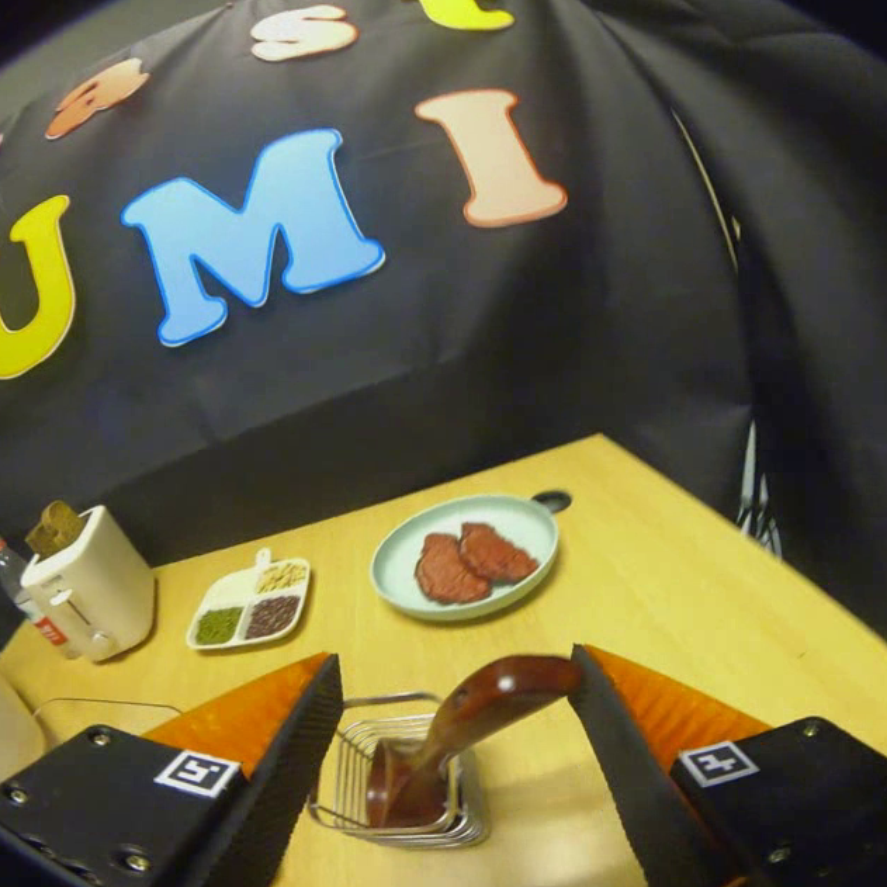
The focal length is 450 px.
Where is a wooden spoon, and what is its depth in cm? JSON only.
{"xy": [518, 683], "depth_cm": 11.5}
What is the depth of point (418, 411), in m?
0.660
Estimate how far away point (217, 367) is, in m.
0.588
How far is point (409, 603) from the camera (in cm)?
44.1
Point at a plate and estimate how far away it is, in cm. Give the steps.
Location: (523, 522)
Edges: (376, 588), (557, 528)
Size in the image = √((557 − 376)² + (588 − 528)²) = 191 px
Actual size ≈ 21.0 cm
Distance from the camera = focal length × actual size ÷ size in the image = 450 × 21.0 ÷ 191 = 49.5 cm
